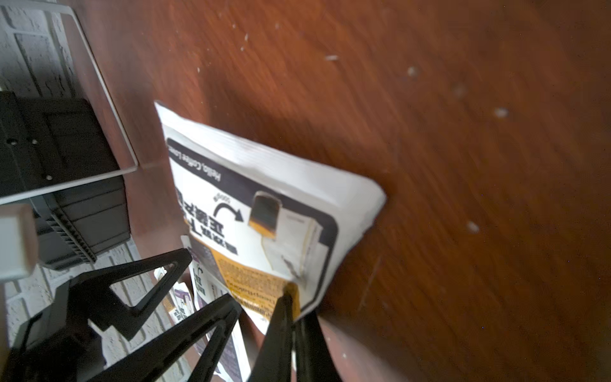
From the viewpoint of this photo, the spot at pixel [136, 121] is 19.3 centimetres away.
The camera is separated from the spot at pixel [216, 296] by 16.9 centimetres.
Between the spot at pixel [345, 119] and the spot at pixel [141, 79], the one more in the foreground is the spot at pixel [345, 119].
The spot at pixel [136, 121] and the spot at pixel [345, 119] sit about 21.1 centimetres from each other.
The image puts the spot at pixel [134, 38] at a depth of 13.9 centimetres.
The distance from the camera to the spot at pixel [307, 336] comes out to 7.0 centimetres.
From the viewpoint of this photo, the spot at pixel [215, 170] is 9.4 centimetres away.
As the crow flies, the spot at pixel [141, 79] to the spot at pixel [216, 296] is 16.0 centimetres.
